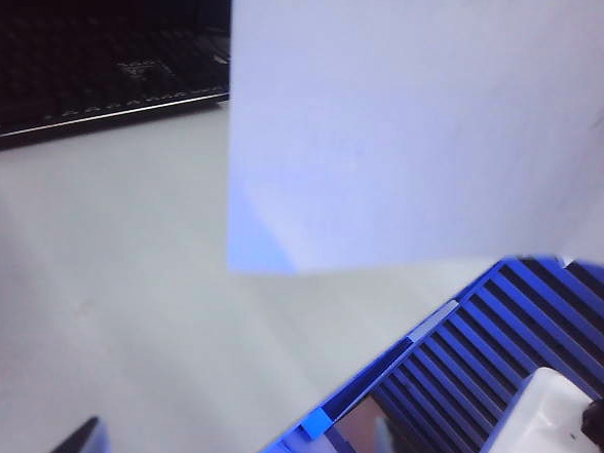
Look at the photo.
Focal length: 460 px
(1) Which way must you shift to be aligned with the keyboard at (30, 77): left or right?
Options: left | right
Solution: left
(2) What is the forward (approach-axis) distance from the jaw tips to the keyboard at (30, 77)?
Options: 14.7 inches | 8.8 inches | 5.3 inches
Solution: 14.7 inches
